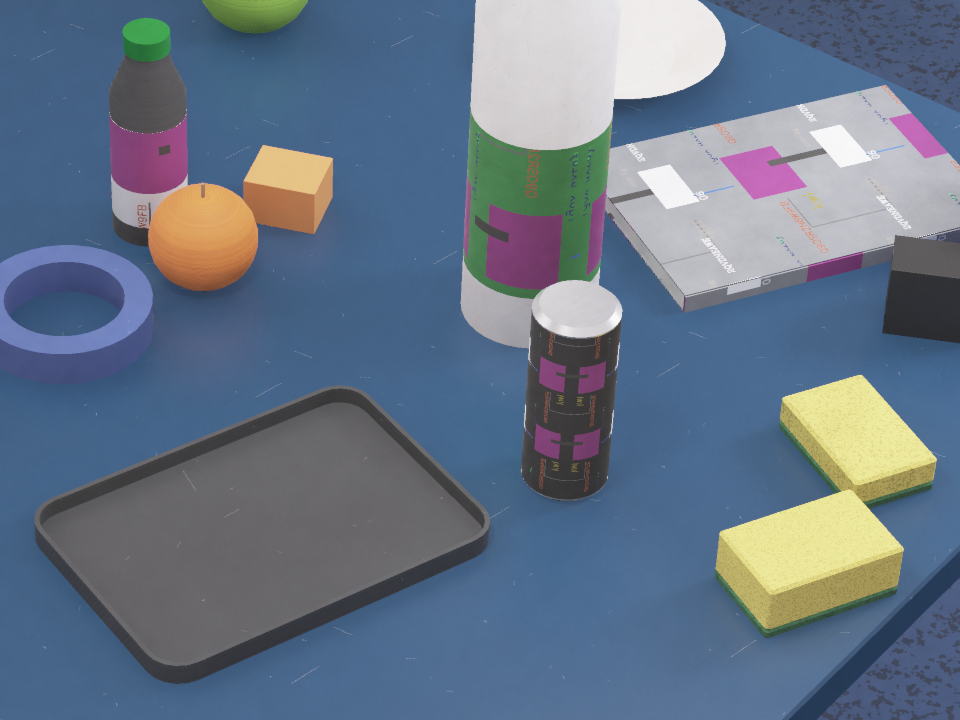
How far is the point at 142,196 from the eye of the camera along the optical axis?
225.3 centimetres

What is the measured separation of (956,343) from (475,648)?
42.7cm

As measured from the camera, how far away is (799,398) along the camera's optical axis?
2146 mm

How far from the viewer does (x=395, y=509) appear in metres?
2.084

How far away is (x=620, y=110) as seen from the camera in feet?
7.947

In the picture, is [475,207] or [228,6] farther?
[228,6]

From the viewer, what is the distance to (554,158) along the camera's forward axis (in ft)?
6.956

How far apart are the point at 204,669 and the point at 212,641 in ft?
0.087

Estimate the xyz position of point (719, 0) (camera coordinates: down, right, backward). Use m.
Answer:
(-0.375, 0.250, -3.635)

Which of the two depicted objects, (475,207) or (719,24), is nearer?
(475,207)

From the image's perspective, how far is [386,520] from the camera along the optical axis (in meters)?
2.076

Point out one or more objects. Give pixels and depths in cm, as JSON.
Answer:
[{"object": "sponge", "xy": [857, 442], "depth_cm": 211.6}]

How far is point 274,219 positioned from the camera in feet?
7.535

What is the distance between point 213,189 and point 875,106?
48.9cm

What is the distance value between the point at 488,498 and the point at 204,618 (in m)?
0.201

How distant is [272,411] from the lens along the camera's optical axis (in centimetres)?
213.2

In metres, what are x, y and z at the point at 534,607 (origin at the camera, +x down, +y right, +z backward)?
(0.144, 0.032, -2.027)

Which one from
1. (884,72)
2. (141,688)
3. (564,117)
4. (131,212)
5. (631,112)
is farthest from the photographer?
(884,72)
